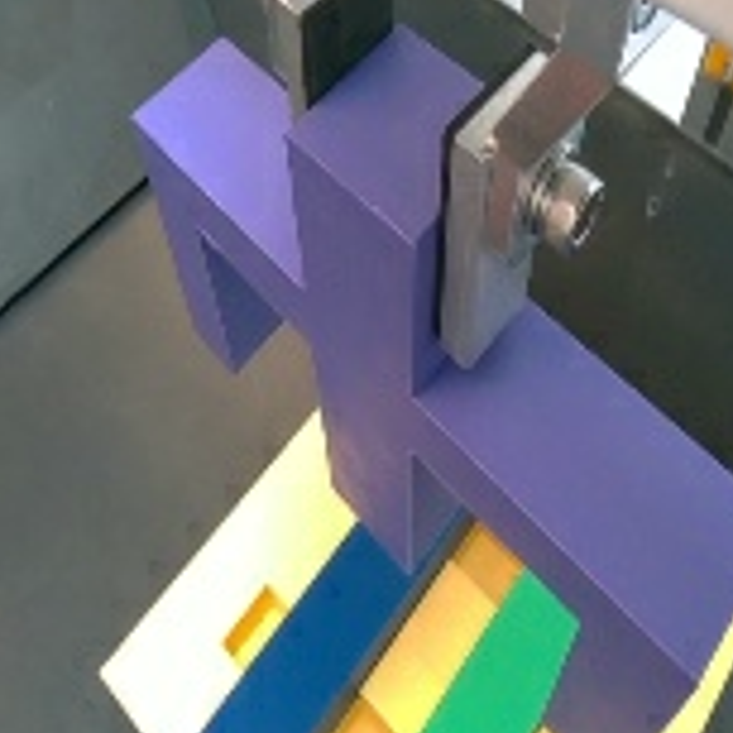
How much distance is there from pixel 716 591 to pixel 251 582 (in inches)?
10.98

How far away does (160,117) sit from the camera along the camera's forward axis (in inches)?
7.41

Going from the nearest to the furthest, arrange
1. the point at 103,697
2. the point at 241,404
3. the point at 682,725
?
the point at 682,725
the point at 103,697
the point at 241,404

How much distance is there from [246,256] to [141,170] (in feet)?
1.39

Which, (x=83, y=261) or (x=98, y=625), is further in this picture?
(x=83, y=261)

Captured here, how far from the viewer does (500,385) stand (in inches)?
5.89

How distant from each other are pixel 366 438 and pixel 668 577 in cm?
7.2

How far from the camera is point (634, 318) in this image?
0.42 m

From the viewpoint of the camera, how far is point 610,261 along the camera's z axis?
423mm

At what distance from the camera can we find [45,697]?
0.40m

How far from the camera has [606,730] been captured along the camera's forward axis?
0.16m

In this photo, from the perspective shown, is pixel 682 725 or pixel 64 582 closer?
pixel 682 725

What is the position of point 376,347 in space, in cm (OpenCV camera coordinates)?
(0.2, -0.3, 14.9)

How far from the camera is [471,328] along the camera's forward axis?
134 mm

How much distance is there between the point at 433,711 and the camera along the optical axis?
12.76 inches

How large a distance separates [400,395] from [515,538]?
3.1cm

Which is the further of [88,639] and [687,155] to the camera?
[88,639]

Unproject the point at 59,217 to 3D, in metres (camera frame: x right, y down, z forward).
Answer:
(-0.219, -0.079, 0.534)

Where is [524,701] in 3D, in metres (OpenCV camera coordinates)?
(0.070, 0.111, 0.326)

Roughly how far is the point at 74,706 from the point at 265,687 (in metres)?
0.14

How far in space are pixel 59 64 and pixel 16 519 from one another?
246 mm

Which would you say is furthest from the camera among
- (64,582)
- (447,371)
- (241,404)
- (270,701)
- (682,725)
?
(241,404)

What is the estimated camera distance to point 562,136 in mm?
109
